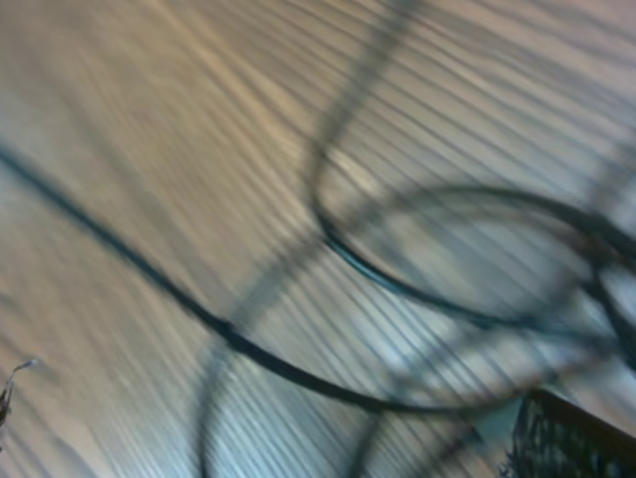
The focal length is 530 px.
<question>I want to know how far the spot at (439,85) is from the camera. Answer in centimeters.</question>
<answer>20.1 cm</answer>
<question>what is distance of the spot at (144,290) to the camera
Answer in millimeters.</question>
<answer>226 mm</answer>
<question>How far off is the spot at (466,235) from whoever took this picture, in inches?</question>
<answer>7.5 in</answer>
